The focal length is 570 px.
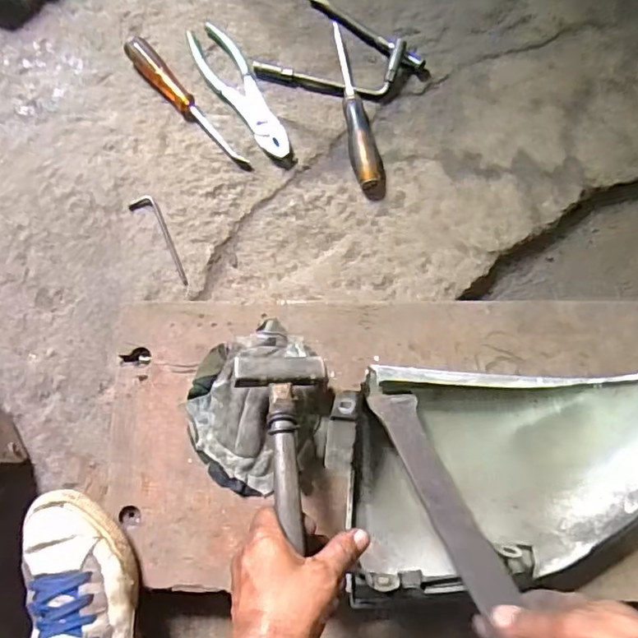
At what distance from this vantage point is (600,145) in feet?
2.15

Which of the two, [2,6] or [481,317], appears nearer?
[481,317]

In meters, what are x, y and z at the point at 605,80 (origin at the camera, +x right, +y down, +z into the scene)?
(0.336, -0.279, 0.671)

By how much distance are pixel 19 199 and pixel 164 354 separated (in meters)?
0.26

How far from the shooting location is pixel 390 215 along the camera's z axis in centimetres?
64.6

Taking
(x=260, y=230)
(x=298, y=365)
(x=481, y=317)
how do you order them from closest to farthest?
(x=298, y=365) < (x=481, y=317) < (x=260, y=230)

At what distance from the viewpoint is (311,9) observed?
0.71 m

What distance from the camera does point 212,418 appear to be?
1.830 feet

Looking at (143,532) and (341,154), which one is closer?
(143,532)

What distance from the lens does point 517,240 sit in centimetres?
63.8

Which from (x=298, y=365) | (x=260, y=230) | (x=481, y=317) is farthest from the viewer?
(x=260, y=230)

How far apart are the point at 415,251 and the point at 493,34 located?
0.954 ft

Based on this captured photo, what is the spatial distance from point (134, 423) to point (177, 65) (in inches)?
16.81

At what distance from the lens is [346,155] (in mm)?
664

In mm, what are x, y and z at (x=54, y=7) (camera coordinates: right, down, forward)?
(-334, -393, 723)

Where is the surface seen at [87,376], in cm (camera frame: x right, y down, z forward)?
(-24.8, 6.2, 61.4)

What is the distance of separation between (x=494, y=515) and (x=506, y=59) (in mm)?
518

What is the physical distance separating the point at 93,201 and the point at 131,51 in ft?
0.61

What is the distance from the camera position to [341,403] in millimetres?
488

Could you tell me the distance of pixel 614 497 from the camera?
0.52 meters

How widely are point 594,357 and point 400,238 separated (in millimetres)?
232

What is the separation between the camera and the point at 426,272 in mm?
628

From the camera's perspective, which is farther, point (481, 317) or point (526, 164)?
point (526, 164)
